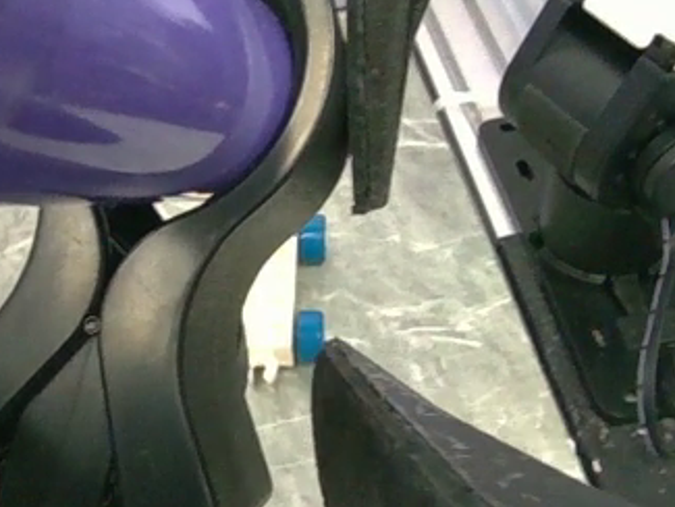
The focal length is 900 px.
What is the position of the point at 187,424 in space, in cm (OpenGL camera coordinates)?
(-1.9, -2.2, -11.4)

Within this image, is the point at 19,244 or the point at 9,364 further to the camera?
the point at 19,244

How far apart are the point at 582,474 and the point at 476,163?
0.642 feet

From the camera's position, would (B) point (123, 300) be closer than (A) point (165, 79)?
No

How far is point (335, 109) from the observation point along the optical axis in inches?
5.03

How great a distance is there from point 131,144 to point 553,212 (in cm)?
40.0

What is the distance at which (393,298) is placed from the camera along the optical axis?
0.498 metres

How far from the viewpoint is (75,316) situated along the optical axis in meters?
0.117

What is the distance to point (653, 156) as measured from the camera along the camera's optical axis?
39.2 centimetres

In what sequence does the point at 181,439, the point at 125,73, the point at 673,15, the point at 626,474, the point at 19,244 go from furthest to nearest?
the point at 19,244, the point at 626,474, the point at 673,15, the point at 181,439, the point at 125,73

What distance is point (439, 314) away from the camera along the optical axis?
0.490 m

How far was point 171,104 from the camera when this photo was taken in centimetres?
9.6

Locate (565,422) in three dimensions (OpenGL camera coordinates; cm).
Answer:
(10.4, -8.0, -45.3)

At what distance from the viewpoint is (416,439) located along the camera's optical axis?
0.338 ft

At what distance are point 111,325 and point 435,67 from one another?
20.43 inches

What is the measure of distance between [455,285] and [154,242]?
396 mm

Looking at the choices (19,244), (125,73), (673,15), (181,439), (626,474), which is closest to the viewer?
(125,73)

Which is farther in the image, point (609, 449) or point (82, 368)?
point (609, 449)

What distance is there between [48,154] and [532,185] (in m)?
0.468

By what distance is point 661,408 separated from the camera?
0.442 meters

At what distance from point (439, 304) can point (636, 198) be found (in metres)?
0.122

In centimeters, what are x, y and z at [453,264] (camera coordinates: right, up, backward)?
(6.0, -0.6, -51.0)

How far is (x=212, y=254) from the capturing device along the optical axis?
0.115 metres
